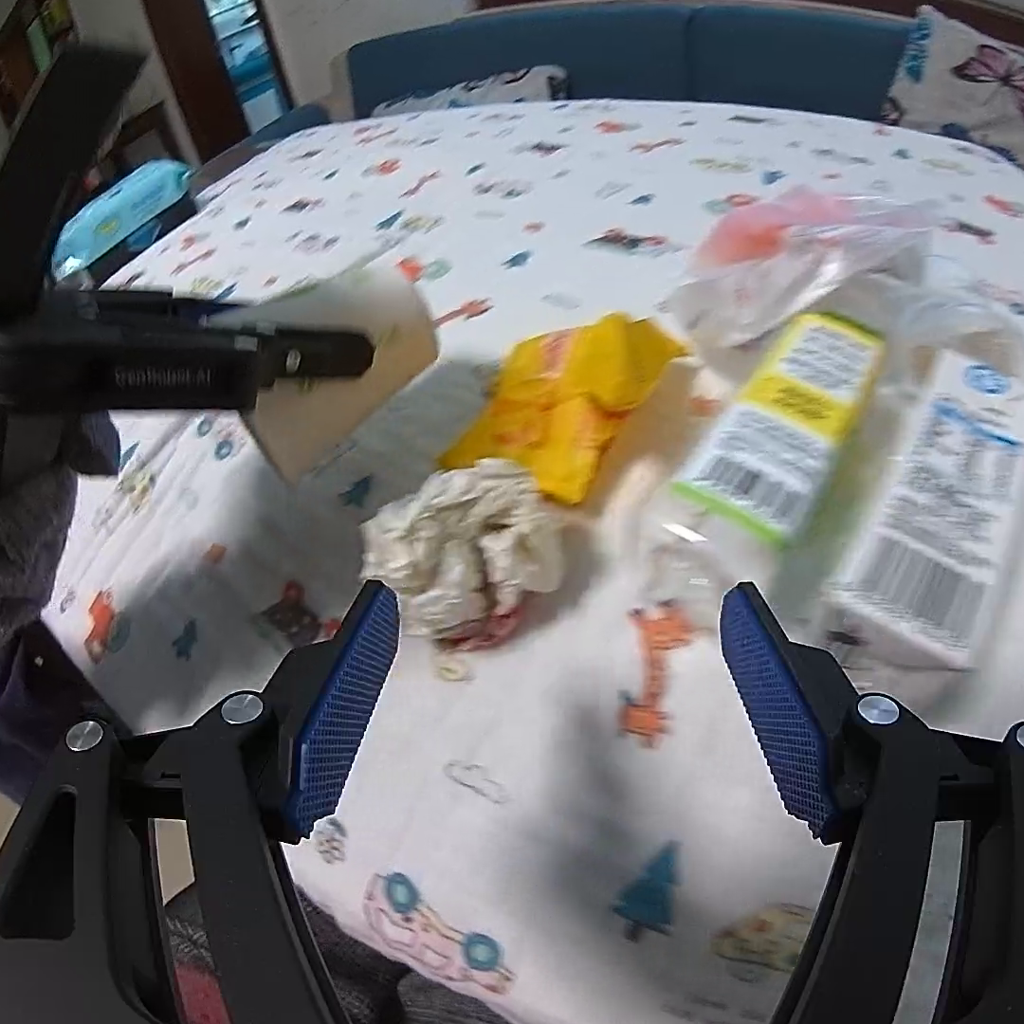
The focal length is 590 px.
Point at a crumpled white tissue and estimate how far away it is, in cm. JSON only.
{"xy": [465, 546], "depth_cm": 17.2}
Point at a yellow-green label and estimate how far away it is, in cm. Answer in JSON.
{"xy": [792, 418], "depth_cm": 16.8}
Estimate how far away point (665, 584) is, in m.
0.20
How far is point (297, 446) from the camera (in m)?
0.19
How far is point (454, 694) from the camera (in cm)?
18.0
